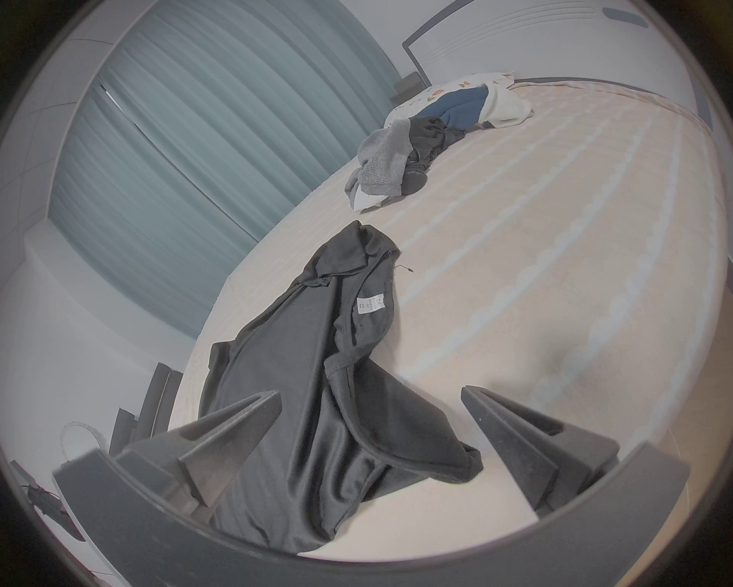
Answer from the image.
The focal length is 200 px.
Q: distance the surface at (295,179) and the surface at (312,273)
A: roughly 1352 mm
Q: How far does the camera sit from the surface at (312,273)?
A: roughly 326 mm
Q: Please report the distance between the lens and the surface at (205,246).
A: roughly 1391 mm
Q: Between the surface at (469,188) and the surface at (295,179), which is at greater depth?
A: the surface at (295,179)
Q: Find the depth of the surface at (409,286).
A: roughly 220 mm
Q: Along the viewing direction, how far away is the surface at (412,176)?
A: roughly 327 mm
